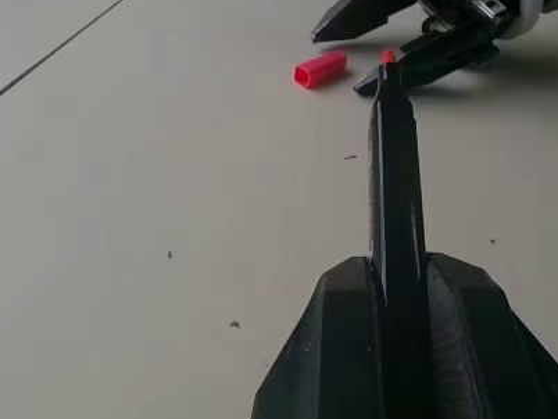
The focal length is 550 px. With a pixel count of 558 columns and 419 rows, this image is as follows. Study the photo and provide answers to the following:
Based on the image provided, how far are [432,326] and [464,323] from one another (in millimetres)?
13

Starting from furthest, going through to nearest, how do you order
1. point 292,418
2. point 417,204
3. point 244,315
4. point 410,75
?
point 410,75 > point 244,315 > point 417,204 > point 292,418

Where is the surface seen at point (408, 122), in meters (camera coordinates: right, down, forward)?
(0.026, -0.017, 0.106)

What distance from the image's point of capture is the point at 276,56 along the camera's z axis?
0.312 metres

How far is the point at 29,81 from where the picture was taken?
266 mm

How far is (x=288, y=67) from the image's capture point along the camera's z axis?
1.000ft

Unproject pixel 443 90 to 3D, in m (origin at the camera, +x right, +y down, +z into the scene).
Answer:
(0.092, -0.067, 0.300)

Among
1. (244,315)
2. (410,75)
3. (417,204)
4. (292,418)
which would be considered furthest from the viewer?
(410,75)

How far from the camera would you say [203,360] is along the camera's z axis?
0.555 ft

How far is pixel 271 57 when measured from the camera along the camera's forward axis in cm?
31.0

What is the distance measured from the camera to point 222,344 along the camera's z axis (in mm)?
174

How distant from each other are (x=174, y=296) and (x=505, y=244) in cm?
13.6

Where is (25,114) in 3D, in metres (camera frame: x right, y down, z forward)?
(-0.108, -0.041, 0.249)

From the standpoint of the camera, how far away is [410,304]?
3.30 inches

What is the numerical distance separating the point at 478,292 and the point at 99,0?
315mm

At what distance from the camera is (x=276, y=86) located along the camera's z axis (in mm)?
291

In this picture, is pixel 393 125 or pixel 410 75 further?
pixel 410 75

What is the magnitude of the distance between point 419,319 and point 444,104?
231 millimetres

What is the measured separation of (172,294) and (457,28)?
0.204 m

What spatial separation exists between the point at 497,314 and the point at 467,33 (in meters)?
0.248

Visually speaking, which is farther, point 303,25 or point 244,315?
point 303,25

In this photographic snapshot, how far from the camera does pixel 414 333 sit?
8.1 centimetres
